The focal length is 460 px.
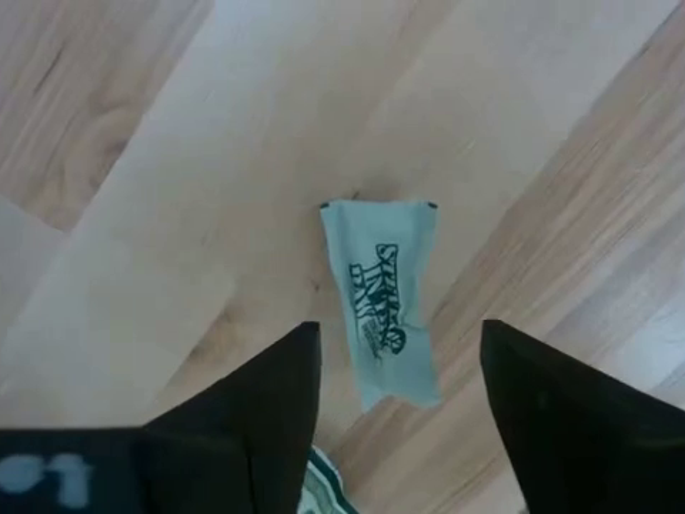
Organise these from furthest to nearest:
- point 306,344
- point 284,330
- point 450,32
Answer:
point 284,330 > point 450,32 > point 306,344

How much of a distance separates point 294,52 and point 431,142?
40 millimetres

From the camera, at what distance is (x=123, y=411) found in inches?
5.42

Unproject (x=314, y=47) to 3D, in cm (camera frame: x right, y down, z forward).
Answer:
(-0.6, -4.9, 10.9)

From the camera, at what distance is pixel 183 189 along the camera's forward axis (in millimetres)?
117

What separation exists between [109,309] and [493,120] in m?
0.113

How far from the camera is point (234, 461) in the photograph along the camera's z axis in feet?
0.170

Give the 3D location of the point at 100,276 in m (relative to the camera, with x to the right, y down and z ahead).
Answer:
(-0.063, 0.005, 0.123)

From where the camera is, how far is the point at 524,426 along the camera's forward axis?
83 millimetres

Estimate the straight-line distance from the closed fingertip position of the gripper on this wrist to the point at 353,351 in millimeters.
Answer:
26

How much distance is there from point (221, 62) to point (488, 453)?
0.145 meters

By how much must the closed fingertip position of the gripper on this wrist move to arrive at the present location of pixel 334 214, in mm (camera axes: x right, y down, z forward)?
(-17, -31, 11)

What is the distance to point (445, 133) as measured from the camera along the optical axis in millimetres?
118

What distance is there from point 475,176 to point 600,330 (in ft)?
0.221

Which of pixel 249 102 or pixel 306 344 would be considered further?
pixel 249 102

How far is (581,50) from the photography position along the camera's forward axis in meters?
0.113

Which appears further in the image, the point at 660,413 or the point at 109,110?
the point at 109,110

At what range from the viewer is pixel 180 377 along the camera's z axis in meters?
0.135

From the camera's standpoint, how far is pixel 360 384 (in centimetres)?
13.4

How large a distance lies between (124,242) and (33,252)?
2.3 centimetres

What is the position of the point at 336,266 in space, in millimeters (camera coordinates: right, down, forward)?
(-2, 2, 123)

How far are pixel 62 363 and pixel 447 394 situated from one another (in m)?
0.113

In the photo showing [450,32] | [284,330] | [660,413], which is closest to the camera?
[660,413]

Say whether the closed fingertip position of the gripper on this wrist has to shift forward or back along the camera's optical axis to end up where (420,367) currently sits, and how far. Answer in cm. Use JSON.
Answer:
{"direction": "forward", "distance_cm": 2.3}

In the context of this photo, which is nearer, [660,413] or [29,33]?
[660,413]

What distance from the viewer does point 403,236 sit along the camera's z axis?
119 mm

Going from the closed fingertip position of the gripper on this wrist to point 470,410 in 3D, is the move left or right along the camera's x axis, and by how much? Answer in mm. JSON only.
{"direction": "right", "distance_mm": 26}
